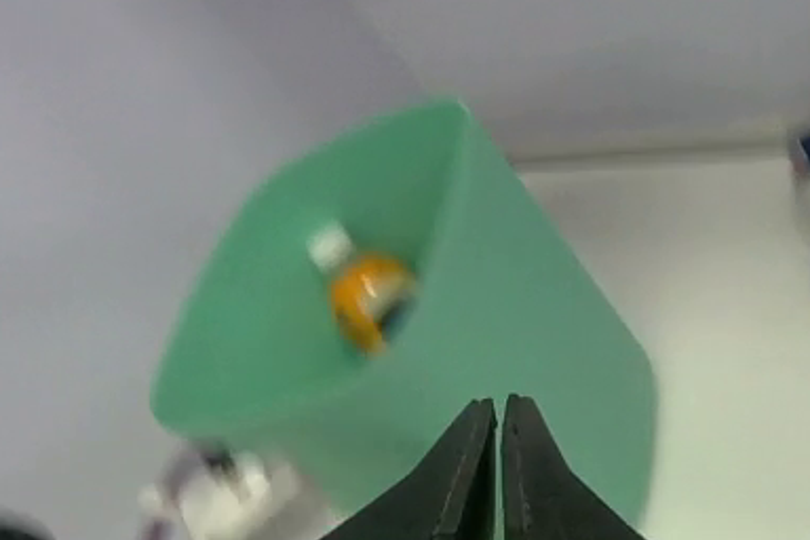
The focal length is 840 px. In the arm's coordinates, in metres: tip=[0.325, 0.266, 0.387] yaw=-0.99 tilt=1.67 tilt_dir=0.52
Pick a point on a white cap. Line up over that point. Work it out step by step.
White cap: pixel (330, 243)
Spot straight below the gripper: below the picture
Gap right in the picture ≈ -0.239 m
Gap up in the picture ≈ 0.348 m
Picture right, in the arm's axes = (cos(yaw), sin(yaw)) = (cos(-0.99), sin(-0.99)) = (0.549, -0.836)
Picture up, in the arm's axes = (-sin(yaw), cos(yaw)) = (0.836, 0.549)
Move = gap right × picture right + gap up × picture up = -0.239 × (0.549, -0.836) + 0.348 × (0.836, 0.549) = (0.160, 0.391) m
Target = tip + move = (0.325, 0.266) + (0.160, 0.391) = (0.485, 0.657) m
Distance to move = √(0.160² + 0.391²) = 0.422 m
Already lined up (within 0.02 m)? 0.422 ≥ 0.02, so no
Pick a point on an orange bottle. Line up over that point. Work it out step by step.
Orange bottle: pixel (372, 290)
Spot straight below the gripper: below the picture
Gap right in the picture ≈ -0.220 m
Gap up in the picture ≈ 0.317 m
Picture right, in the arm's axes = (cos(yaw), sin(yaw)) = (cos(-0.99), sin(-0.99)) = (0.549, -0.836)
Picture up, in the arm's axes = (-sin(yaw), cos(yaw)) = (0.836, 0.549)
Move = gap right × picture right + gap up × picture up = -0.220 × (0.549, -0.836) + 0.317 × (0.836, 0.549) = (0.144, 0.358) m
Target = tip + move = (0.325, 0.266) + (0.144, 0.358) = (0.469, 0.624) m
Distance to move = √(0.144² + 0.358²) = 0.386 m
Already lined up (within 0.02 m)? 0.386 ≥ 0.02, so no
